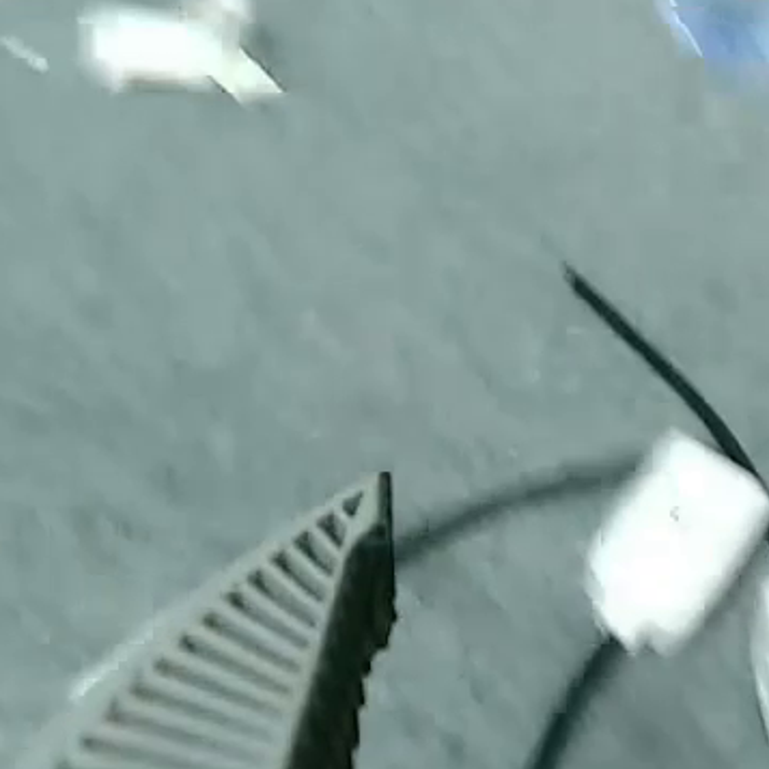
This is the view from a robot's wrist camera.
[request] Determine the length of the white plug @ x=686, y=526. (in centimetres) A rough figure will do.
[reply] Around 5 centimetres.
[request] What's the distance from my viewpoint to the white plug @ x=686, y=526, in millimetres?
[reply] Around 247 millimetres.
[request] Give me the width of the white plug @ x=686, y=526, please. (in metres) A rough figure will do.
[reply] Around 0.03 metres.
